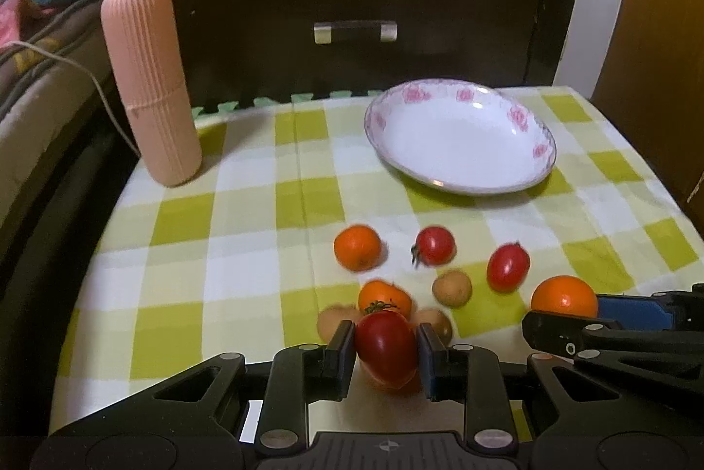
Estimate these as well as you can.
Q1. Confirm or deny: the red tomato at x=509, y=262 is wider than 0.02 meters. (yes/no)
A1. Yes

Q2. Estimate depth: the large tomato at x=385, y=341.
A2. It's roughly 0.140 meters from the lens.

